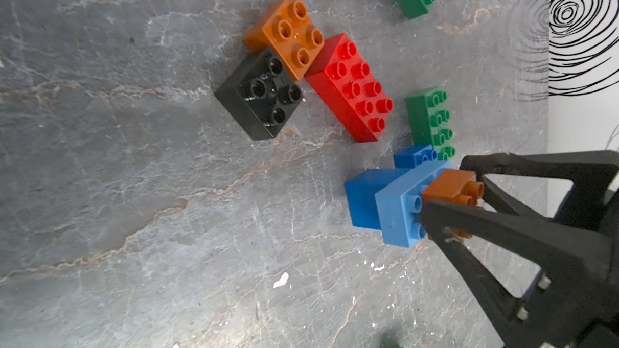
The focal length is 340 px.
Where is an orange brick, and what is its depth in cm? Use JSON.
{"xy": [284, 29], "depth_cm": 17.9}
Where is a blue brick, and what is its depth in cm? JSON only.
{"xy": [417, 151], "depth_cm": 27.9}
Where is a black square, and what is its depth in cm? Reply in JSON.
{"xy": [260, 93], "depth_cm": 16.8}
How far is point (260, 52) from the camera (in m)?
0.172
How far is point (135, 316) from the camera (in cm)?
14.9
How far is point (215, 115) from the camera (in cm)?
17.4
